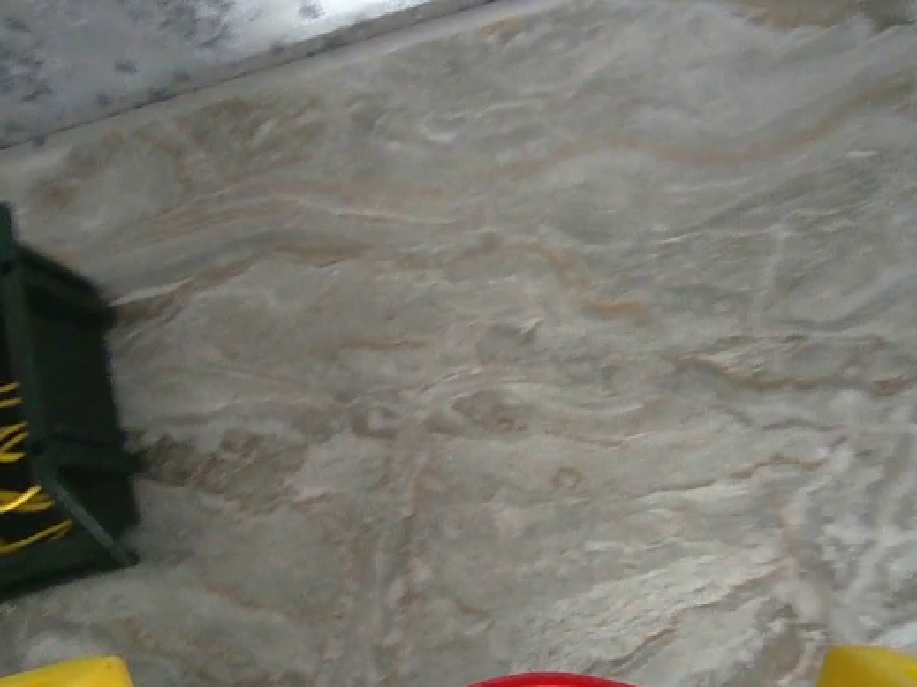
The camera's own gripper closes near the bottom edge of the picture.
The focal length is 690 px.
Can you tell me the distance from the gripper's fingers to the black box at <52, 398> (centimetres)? About 30.4cm
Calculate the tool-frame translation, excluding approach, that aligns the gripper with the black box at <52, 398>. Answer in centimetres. Left 19.5cm; down 5.4cm
